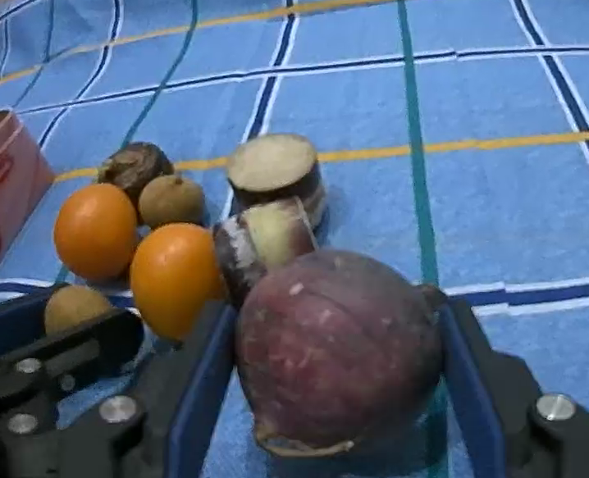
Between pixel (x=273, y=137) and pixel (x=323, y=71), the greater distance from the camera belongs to pixel (x=323, y=71).
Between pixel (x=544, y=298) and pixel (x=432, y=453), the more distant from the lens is pixel (x=544, y=298).
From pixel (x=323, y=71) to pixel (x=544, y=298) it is 18 cm.
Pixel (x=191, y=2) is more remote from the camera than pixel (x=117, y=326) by 20 cm.
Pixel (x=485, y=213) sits 17 cm from the camera.
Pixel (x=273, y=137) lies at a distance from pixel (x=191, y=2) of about 23 cm.
